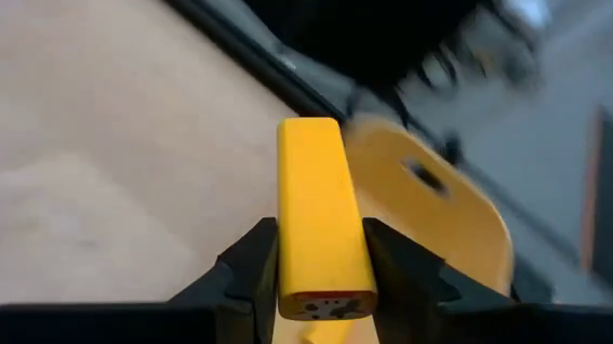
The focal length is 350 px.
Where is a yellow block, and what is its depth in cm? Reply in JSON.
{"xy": [327, 288], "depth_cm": 8.1}
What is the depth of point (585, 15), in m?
2.466
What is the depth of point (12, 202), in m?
0.215
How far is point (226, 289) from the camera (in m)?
0.062
